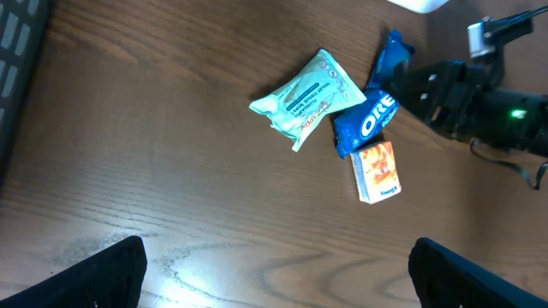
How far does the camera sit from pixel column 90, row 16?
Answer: approximately 28.5 cm
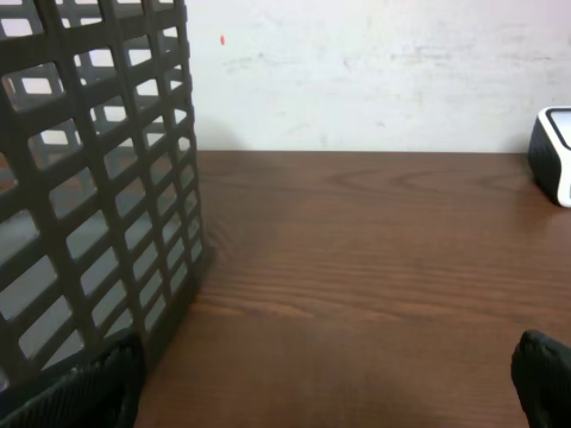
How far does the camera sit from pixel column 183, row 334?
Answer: approximately 32.1 cm
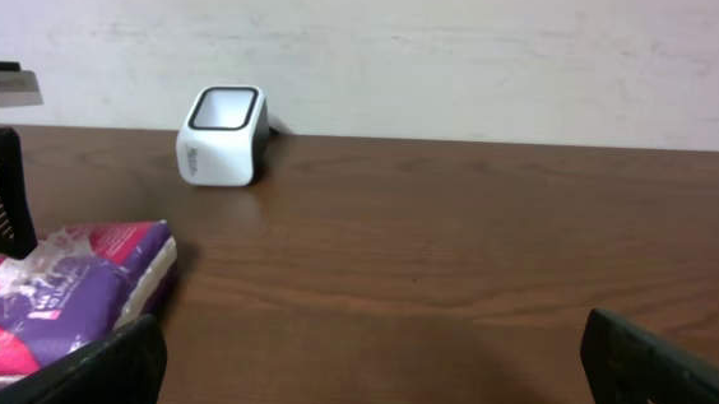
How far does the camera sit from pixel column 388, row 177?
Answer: approximately 50.3 cm
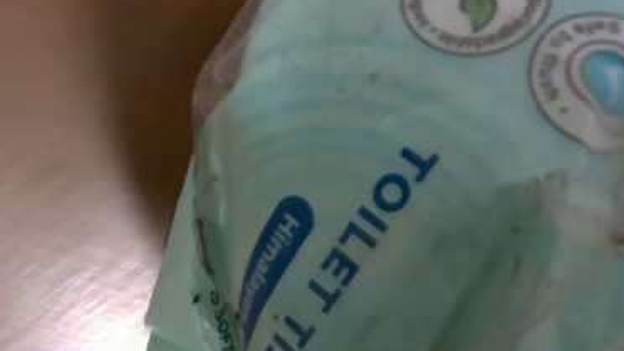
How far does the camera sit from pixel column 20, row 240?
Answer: approximately 10.0 cm
